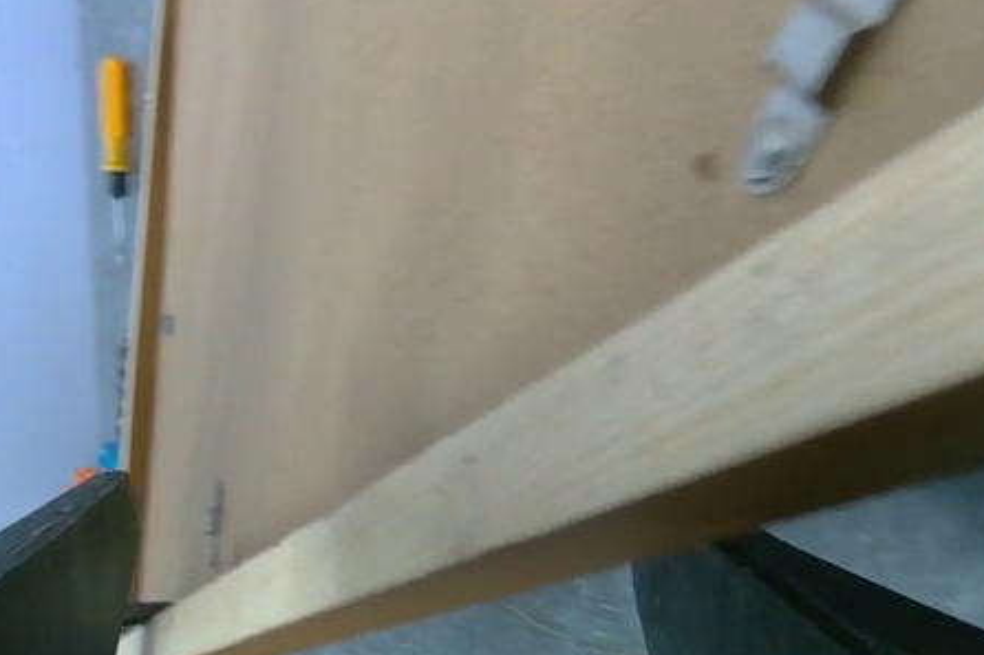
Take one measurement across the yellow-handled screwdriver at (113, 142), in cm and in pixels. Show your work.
Physical span ≈ 9.0 cm
Edge pixels: (113, 56), (113, 197)
Apparent span = 197 - 56 = 141 px
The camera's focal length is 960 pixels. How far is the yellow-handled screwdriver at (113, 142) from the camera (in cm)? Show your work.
Distance from the camera = focal length × physical span / apparent span = 960 × 9.0 / 141 = 61.3 cm
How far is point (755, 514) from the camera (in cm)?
9.2
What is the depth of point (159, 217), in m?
0.422
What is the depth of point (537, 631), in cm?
24.9
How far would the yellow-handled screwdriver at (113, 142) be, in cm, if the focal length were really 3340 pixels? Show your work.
Distance from the camera = focal length × physical span / apparent span = 3340 × 9.0 / 141 = 213.2 cm
